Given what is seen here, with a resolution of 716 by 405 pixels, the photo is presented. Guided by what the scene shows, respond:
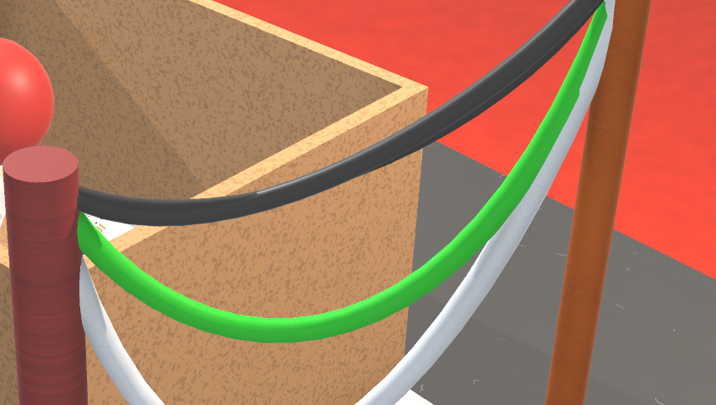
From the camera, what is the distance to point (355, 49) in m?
3.359

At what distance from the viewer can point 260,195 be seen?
0.581 m

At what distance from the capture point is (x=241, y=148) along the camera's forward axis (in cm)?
104.1

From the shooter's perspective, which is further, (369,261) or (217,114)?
(217,114)

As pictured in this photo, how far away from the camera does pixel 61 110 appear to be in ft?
3.788

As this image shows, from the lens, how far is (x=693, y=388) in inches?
41.41

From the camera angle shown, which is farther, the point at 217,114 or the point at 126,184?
the point at 126,184

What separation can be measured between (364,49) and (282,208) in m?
2.531

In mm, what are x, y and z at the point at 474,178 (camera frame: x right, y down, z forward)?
(96, -20, 1282)

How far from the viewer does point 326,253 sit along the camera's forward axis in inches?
35.71

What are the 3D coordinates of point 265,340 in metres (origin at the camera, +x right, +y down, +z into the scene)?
(-0.037, 0.055, 0.613)

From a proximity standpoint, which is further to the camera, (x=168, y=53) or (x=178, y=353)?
(x=168, y=53)

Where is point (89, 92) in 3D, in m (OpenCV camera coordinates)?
(-0.195, -0.080, 1.124)

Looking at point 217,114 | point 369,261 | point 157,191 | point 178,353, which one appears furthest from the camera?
point 157,191

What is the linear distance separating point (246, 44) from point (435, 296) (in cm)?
25.0

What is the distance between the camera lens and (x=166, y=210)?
22.87 inches

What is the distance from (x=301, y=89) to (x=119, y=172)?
0.702 ft

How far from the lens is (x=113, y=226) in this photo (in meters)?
0.901

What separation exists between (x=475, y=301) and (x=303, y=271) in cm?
29.4

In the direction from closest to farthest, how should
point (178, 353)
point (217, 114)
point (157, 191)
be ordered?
point (178, 353)
point (217, 114)
point (157, 191)

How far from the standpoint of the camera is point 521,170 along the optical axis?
1.912ft

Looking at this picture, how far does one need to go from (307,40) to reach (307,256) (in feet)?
0.517

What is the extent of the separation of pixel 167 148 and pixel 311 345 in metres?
0.229
